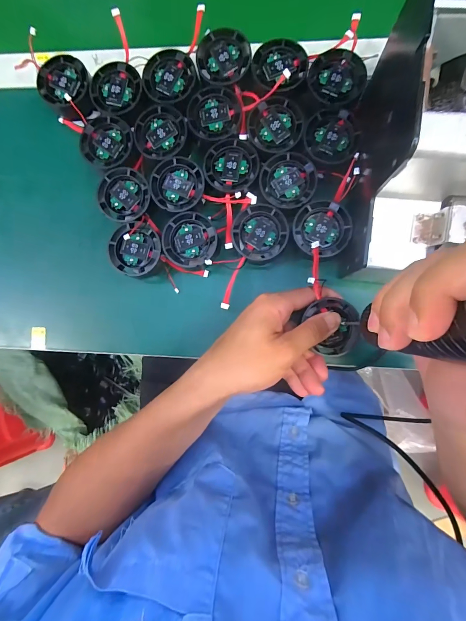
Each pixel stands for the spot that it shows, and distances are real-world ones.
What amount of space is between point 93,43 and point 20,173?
5.645 feet

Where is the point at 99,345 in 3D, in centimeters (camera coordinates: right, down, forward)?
(-15.7, 4.1, 36.2)

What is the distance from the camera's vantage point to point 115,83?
30.4 cm

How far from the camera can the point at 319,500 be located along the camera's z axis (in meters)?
0.287

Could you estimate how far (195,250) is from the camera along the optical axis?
29.5 cm

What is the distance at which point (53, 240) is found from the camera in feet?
1.154

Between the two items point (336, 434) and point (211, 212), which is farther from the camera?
point (336, 434)

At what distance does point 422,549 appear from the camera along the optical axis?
22.8cm

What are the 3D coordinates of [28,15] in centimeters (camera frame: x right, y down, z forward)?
(-85.7, -123.6, 128.7)

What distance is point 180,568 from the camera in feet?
0.633

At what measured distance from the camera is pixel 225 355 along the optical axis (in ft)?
0.796

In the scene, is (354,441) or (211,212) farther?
(354,441)

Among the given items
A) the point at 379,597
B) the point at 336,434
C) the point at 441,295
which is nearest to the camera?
the point at 441,295

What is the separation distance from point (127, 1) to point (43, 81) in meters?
1.800

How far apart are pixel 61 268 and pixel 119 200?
11.8cm

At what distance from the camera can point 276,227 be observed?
0.288 m

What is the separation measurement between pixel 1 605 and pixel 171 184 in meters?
0.344

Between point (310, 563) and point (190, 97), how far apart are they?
40.2 cm

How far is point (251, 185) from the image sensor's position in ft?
0.971

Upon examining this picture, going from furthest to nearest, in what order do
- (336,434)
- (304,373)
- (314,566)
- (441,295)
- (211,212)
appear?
1. (336,434)
2. (211,212)
3. (304,373)
4. (314,566)
5. (441,295)

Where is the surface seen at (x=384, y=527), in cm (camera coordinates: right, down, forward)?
(11.9, 17.1, 24.2)

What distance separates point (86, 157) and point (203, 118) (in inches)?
4.87

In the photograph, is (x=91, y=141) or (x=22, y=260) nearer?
(x=91, y=141)
